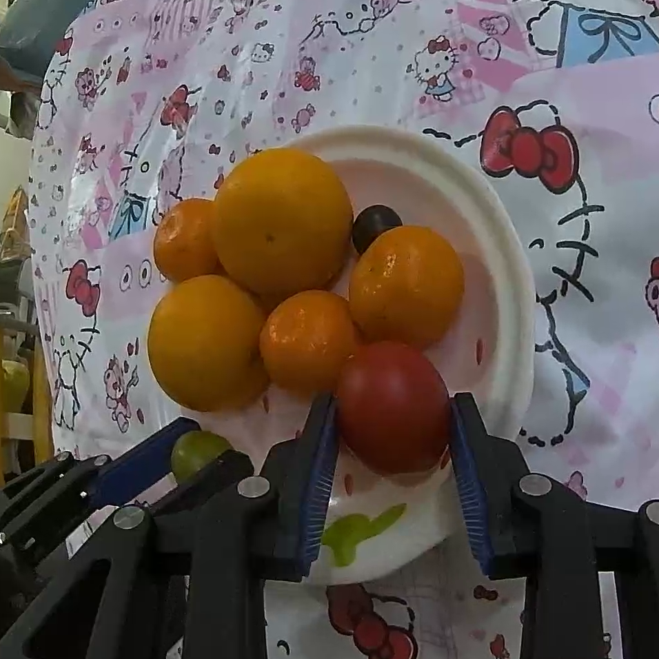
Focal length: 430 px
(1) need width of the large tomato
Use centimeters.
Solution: About 3 cm.
